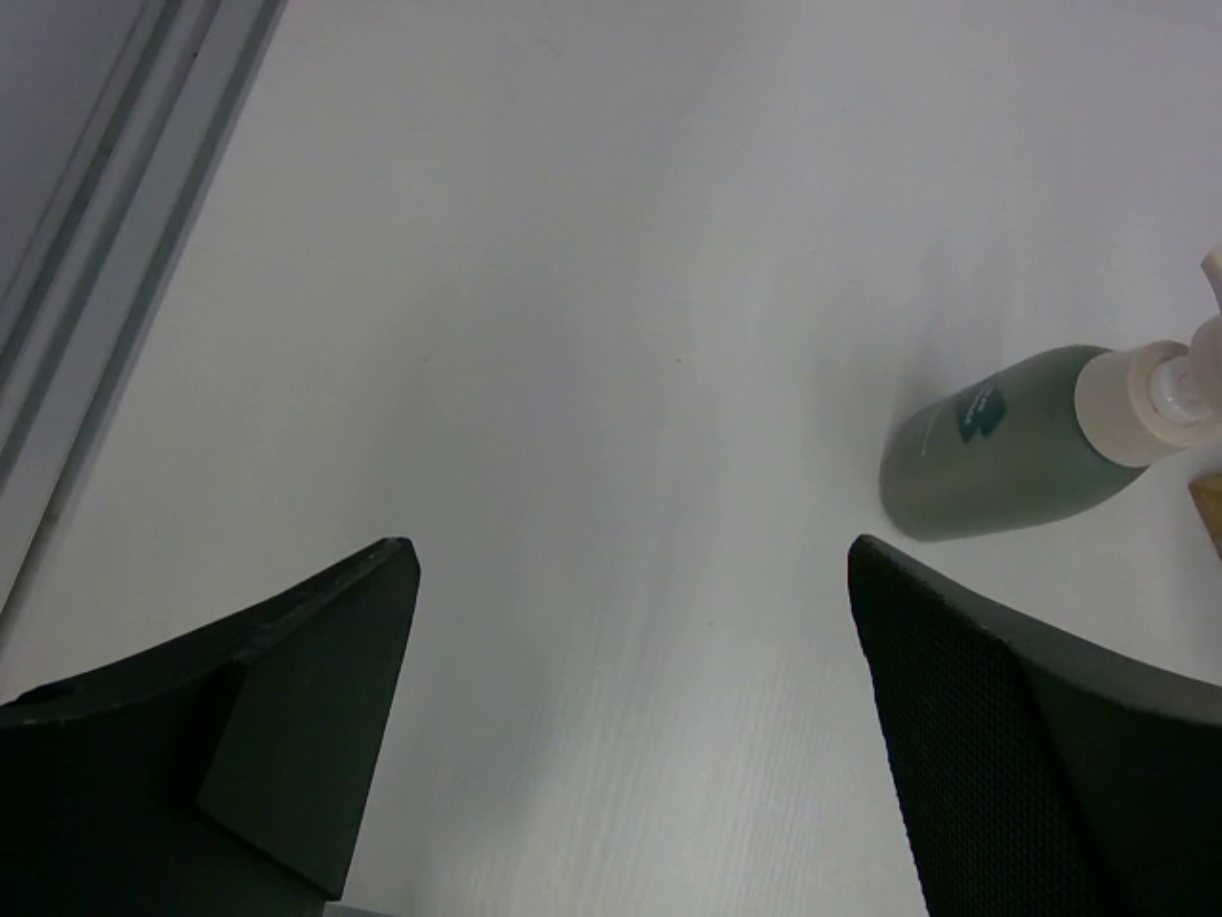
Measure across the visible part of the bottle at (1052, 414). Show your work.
Real span ≈ 6.9 cm
Edge pixels: (1034, 358), (1084, 508)
Span in the image = sqrt((1084 - 1034)^2 + (508 - 358)^2) = 158 px
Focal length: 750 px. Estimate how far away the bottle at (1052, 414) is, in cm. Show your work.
Depth = focal length * real span / span in the image = 750 * 6.9 / 158 = 32.8 cm
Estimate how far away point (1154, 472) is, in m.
0.458
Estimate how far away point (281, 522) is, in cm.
36.9
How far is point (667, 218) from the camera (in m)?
0.437
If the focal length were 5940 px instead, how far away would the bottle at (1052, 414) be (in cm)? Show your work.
Depth = focal length * real span / span in the image = 5940 * 6.9 / 158 = 259.4 cm
